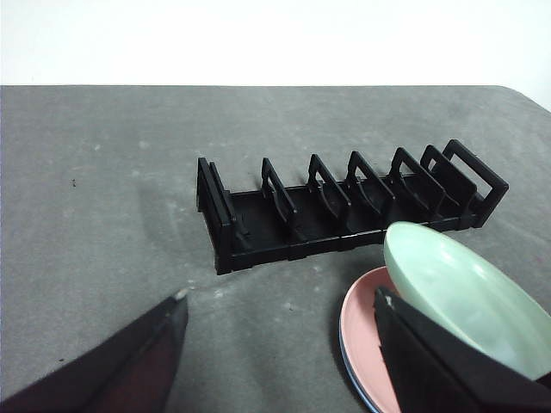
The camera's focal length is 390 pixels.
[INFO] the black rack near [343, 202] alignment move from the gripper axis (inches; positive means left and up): (-3, -3)
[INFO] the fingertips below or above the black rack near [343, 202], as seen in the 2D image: below
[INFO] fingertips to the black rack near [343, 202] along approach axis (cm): 33
